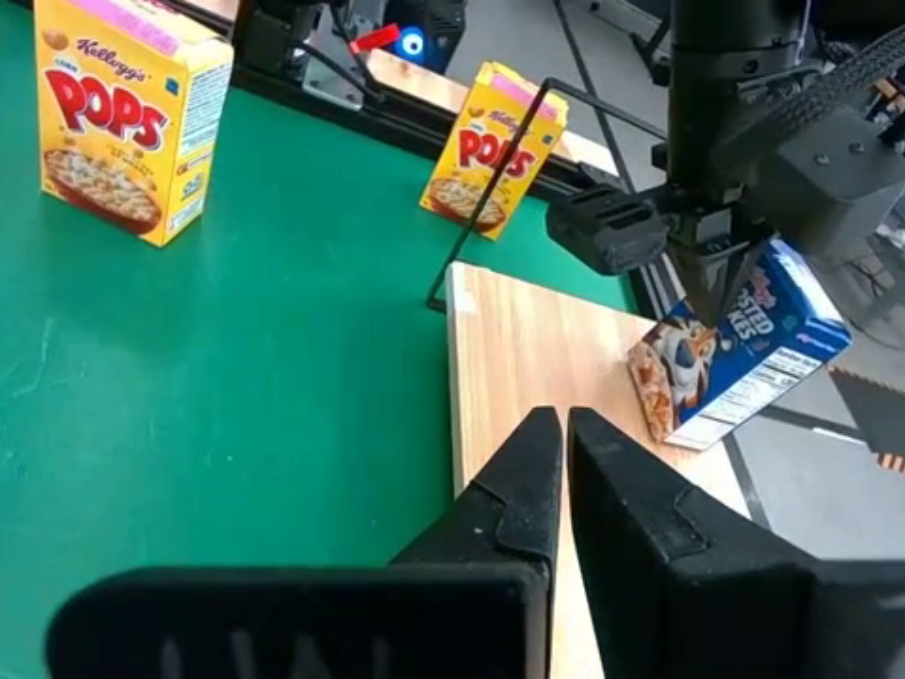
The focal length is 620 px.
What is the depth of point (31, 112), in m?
0.388
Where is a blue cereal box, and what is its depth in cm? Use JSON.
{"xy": [711, 374], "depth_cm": 36.2}
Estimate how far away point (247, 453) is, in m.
0.306
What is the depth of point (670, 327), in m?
0.400
